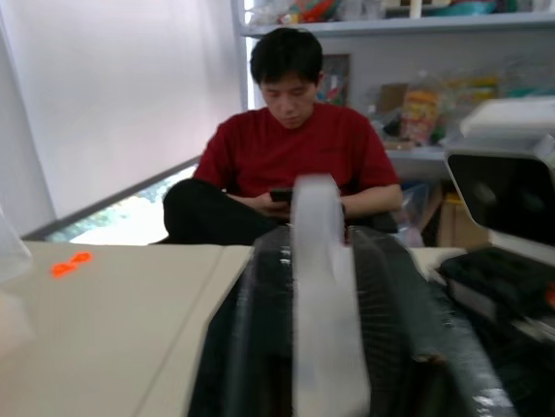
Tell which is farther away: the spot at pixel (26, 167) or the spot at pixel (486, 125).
Of the spot at pixel (26, 167) and the spot at pixel (486, 125), the more distant from the viewpoint is the spot at pixel (26, 167).
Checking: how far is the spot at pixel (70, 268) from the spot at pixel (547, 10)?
In the real scene, the spot at pixel (70, 268) and the spot at pixel (547, 10) are separated by 1539 millimetres, point to point.
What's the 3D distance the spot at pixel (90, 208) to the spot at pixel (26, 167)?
As the crow flies, the spot at pixel (90, 208) to the spot at pixel (26, 167) is 208 millimetres.
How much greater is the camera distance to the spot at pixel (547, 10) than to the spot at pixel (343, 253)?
The spot at pixel (547, 10) is more remote from the camera than the spot at pixel (343, 253) by 1117 millimetres.
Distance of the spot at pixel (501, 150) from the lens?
The spot at pixel (501, 150) has a depth from the camera of 123 millimetres.
